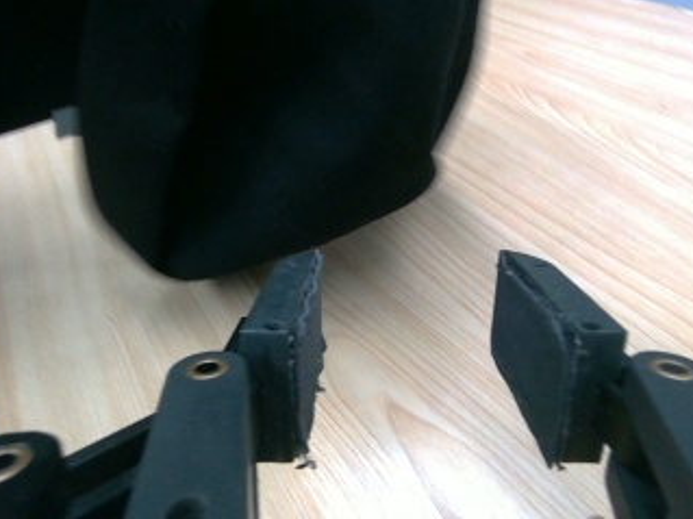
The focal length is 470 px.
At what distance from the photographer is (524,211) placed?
246mm

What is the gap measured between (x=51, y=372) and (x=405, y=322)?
0.496ft

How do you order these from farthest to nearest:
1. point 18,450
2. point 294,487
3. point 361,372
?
1. point 361,372
2. point 294,487
3. point 18,450

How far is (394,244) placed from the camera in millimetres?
239

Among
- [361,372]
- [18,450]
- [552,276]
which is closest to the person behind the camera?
[18,450]

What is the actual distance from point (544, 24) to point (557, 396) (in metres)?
0.454

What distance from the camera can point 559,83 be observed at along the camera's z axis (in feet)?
1.133

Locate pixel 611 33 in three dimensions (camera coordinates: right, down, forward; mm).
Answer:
(235, -200, 404)

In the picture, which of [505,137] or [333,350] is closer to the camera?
[333,350]

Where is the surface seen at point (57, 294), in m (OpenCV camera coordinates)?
(-0.141, 0.017, 0.237)

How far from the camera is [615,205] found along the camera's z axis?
0.799ft

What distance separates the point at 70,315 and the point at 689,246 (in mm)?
295

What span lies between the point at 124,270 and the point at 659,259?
0.261 metres

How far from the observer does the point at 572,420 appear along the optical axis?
0.251 feet

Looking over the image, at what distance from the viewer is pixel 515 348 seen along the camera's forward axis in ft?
0.309

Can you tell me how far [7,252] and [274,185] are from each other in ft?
0.598

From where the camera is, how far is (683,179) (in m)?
0.254

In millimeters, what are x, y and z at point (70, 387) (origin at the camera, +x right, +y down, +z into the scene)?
(-112, 52, 197)

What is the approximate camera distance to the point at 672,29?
1.312 feet

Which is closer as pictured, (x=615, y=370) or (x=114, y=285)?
(x=615, y=370)

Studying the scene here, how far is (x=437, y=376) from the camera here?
18.3 cm

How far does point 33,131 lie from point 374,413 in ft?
1.155

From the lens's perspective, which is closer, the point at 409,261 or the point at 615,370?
the point at 615,370
